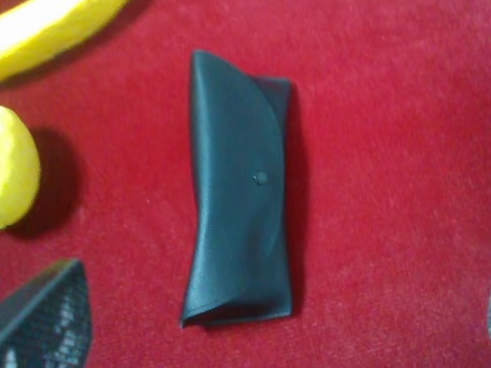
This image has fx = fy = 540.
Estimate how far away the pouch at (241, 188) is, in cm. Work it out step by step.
Physical span ≈ 16.2 cm
Edges: (236, 323), (246, 74)
Span in the image = √((246 - 236)² + (323 - 74)²) = 249 px
Depth = focal length · physical span / span in the image = 540 · 16.2 / 249 = 35.1 cm
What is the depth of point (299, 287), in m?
0.347
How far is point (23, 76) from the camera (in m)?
0.407
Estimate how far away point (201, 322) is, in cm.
32.7
